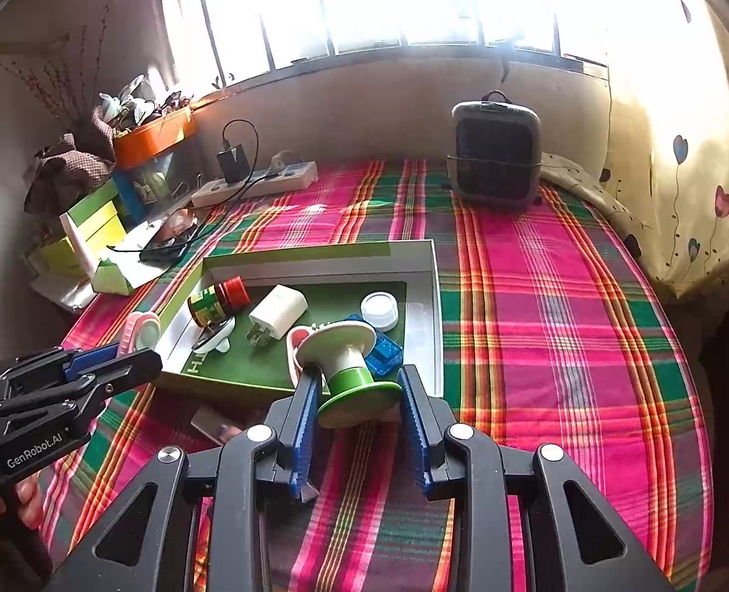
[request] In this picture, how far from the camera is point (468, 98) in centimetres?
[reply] 43.3
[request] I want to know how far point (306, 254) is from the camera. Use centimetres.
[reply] 28.0
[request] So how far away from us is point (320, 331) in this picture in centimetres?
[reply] 11.1
